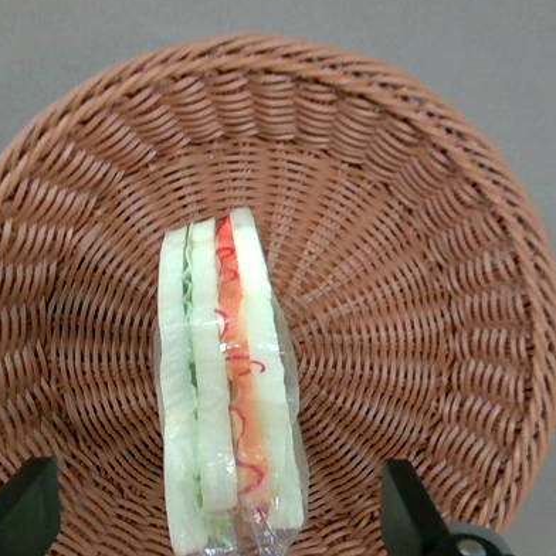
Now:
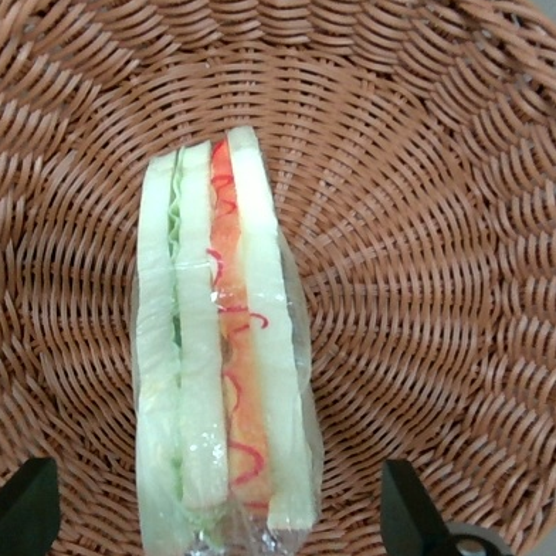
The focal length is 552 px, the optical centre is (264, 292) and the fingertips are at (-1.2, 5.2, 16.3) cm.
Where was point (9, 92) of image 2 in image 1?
[53, 180]
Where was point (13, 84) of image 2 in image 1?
[57, 173]
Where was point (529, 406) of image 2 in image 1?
[478, 435]
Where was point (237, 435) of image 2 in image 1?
[243, 456]
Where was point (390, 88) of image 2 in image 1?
[360, 175]
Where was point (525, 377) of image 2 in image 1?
[474, 411]
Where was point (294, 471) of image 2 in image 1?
[288, 484]
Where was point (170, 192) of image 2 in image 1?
[183, 261]
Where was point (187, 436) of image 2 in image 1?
[206, 456]
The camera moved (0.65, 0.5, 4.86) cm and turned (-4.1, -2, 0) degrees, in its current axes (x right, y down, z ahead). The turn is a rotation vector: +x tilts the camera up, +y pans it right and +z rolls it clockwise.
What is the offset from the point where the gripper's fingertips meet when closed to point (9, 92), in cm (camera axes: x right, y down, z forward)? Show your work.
Same point in image 1: (53, 180)
Lens distortion: small
With the camera's turn undone = (53, 180) rotated by (4.1, 2, 0) degrees = (71, 140)
Shift in x = 71 - 9 = 62 px
Pixels from centre = 71 - 264 = -193 px
Depth = (focal length · move right - pixels from centre · move ahead) / shift = (552 · 0.65 - (-193) · 4.86) / 62 = (358.8 - (-937.98)) / 62 = 1296.78 / 62 = 20.9 cm
Right of the camera = (x - centre x) · depth / focal length = (9 - 264) · 20.9 / 552 = -9.7 cm
Down from the camera = (y - centre y) · depth / focal length = (92 - 292) · 20.9 / 552 = -7.6 cm
Offset = (right, down, depth) - fingertips = (-9.7, -7.6, 20.9) - (-1.2, 5.2, 16.3) = (-8.5, -12.8, 4.6) cm
Between the fingers? no
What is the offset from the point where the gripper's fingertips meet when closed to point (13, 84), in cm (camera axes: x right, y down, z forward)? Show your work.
Same point in image 1: (57, 173)
Lens distortion: small
With the camera's turn undone = (57, 173) rotated by (4.1, 2, 0) degrees = (75, 133)
Shift in x = 75 - 13 = 62 px
Pixels from centre = 75 - 264 = -189 px
Depth = (focal length · move right - pixels from centre · move ahead) / shift = (552 · 0.65 - (-189) · 4.86) / 62 = (358.8 - (-918.54)) / 62 = 1277.34 / 62 = 20.6 cm
Right of the camera = (x - centre x) · depth / focal length = (13 - 264) · 20.6 / 552 = -9.4 cm
Down from the camera = (y - centre y) · depth / focal length = (84 - 292) · 20.6 / 552 = -7.8 cm
Offset = (right, down, depth) - fingertips = (-9.4, -7.8, 20.6) - (-1.2, 5.2, 16.3) = (-8.2, -13.0, 4.3) cm
Between the fingers? no
